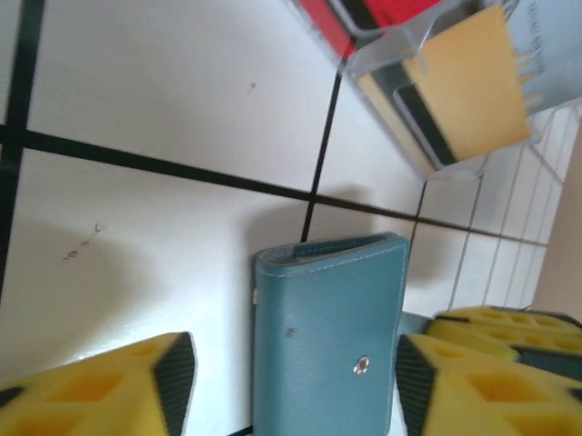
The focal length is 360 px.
<question>Along the viewing direction, how far away is the surface at (441, 262)?</question>
<answer>10.3 inches</answer>
<question>From this vantage point, how far off is the surface at (311, 203)?</question>
<answer>5.8 inches</answer>
<question>How far into the scene is the surface at (249, 63), counting from the camera?</question>
<answer>4.5 inches</answer>
<question>Is it the case that the surface at (326, 95) is closer to the camera than the surface at (189, 347)? Return a boolean.</question>
<answer>false</answer>
<question>What's the range from the camera to the surface at (523, 327)?</question>
<answer>6.4 inches</answer>
<question>I'd like the distance from the camera to the surface at (486, 312).</question>
<answer>7.1 inches</answer>
